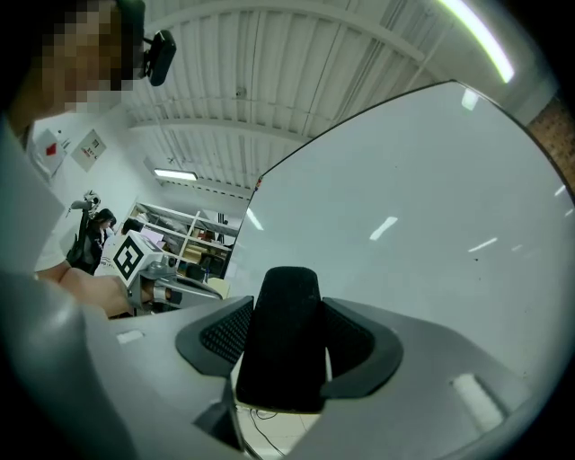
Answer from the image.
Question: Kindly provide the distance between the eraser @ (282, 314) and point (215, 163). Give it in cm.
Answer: approx. 322 centimeters

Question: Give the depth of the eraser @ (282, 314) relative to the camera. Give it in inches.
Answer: approx. 4 inches

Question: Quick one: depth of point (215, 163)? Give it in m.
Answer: approx. 2.51 meters

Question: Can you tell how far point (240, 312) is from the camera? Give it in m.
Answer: approx. 0.08 meters

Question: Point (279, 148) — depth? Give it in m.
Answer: approx. 2.03 meters

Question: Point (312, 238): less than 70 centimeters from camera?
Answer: yes

